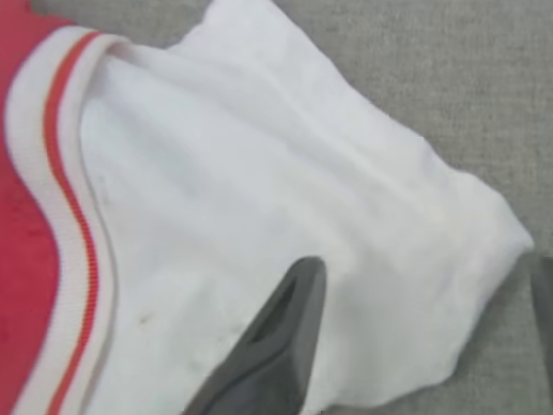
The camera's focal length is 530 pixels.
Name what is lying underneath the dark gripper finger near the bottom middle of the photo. White cloth
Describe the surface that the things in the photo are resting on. It is a plain grey surface with a woven, fabric-like texture.
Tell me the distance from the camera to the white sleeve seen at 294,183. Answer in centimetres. 13.6
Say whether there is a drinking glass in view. No, there isn't.
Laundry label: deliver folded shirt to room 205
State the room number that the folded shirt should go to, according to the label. Room 205
